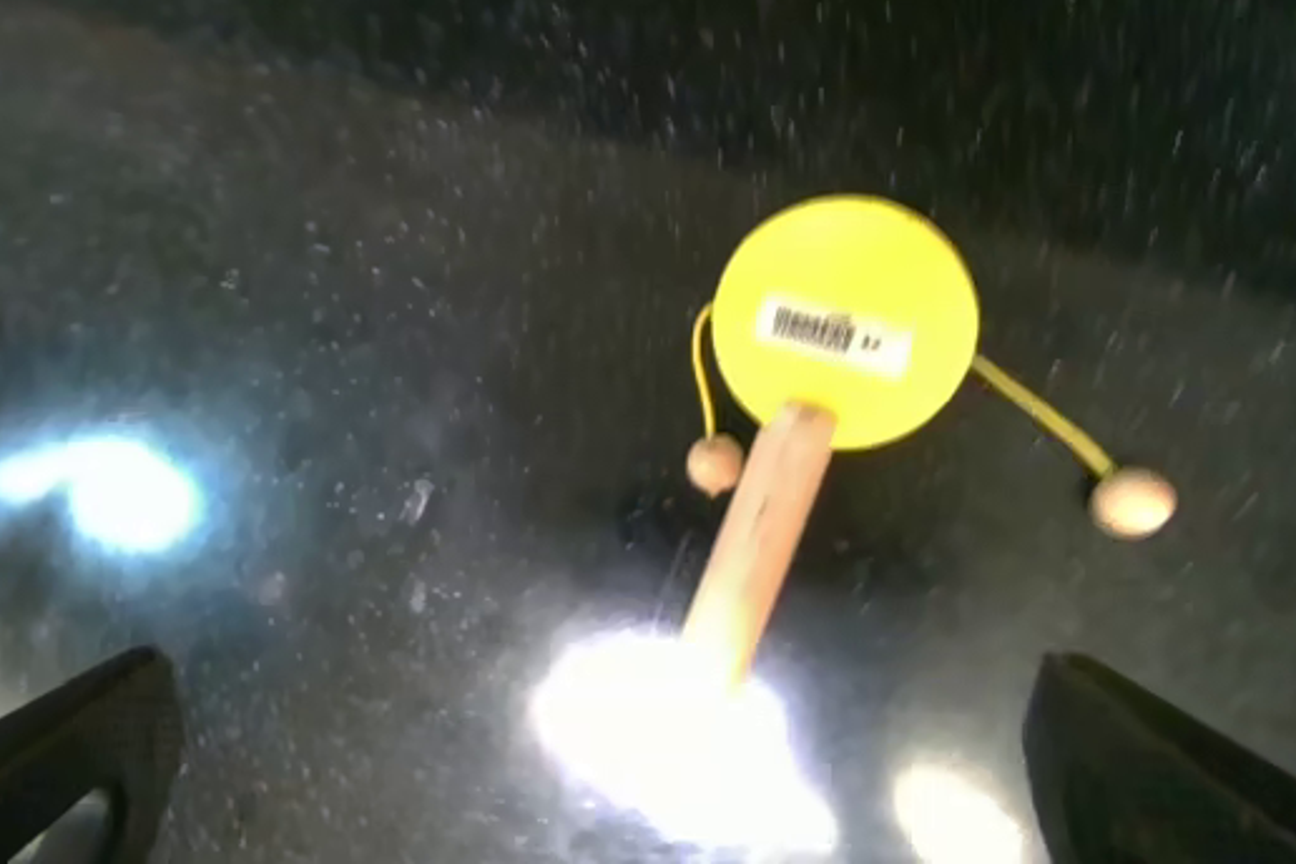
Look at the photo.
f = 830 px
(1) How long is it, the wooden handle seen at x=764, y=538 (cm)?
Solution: I'd say 5 cm.
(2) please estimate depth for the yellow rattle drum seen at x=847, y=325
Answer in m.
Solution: 0.16 m or so.
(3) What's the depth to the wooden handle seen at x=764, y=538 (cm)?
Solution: The camera is 16 cm from the wooden handle seen at x=764, y=538.
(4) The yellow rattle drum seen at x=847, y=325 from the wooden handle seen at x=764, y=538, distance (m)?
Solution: That's roughly 0.04 m.
